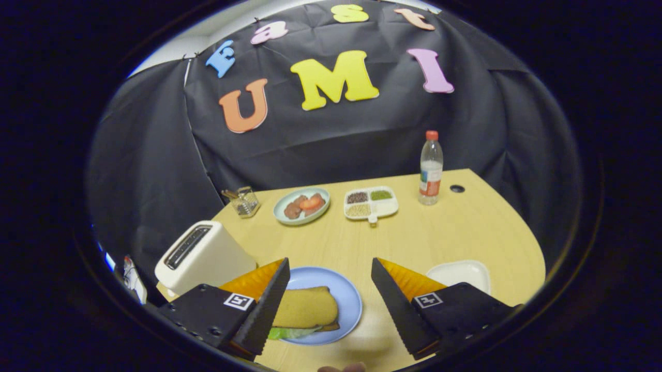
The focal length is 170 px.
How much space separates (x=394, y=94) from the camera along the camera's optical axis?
1.903ft

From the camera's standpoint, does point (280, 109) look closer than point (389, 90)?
No

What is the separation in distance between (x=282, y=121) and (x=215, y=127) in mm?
440

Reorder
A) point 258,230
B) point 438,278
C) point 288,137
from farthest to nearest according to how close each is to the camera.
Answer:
point 288,137 > point 258,230 > point 438,278

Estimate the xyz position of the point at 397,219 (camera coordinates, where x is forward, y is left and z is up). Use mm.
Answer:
(416, -166, -94)

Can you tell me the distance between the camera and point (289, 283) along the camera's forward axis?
0.28 metres

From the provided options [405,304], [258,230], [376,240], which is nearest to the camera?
[405,304]

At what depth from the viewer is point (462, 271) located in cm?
20.6

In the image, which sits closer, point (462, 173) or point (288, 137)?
point (462, 173)

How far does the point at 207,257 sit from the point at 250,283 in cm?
20.7

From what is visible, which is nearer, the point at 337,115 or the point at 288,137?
the point at 337,115

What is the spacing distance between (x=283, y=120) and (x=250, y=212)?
0.51 metres

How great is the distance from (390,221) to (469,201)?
0.905 ft

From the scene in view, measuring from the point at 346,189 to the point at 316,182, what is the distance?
0.25 meters

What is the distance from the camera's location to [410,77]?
0.51 meters

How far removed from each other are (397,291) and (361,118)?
733 millimetres

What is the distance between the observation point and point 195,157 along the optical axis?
2.424 ft

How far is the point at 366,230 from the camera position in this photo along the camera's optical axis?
0.41m

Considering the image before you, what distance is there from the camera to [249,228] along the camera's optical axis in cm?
51.5

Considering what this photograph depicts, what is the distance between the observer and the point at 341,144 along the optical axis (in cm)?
73.3

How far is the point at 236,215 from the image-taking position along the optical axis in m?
0.62

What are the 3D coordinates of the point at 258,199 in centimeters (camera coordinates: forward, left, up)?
(73.1, 36.7, -5.5)

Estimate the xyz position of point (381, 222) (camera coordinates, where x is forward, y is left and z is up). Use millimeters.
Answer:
(423, -122, -101)
